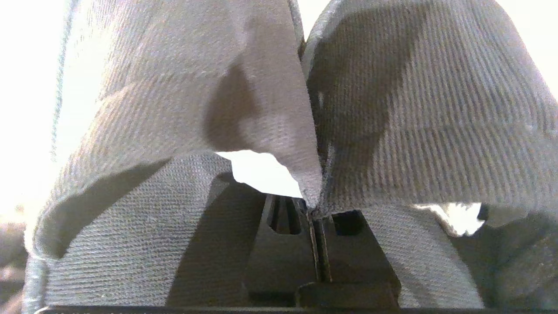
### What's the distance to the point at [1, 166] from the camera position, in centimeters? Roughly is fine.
The camera is 44 centimeters from the point at [1, 166].

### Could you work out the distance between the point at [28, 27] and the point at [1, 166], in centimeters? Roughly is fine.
roughly 22 centimeters

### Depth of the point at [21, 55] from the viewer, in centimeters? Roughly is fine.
It's 39 centimeters away.

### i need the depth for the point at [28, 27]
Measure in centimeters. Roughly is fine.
I'd estimate 37 centimeters.

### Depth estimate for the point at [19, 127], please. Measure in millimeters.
About 421 millimeters.

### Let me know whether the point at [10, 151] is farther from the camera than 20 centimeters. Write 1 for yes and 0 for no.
1

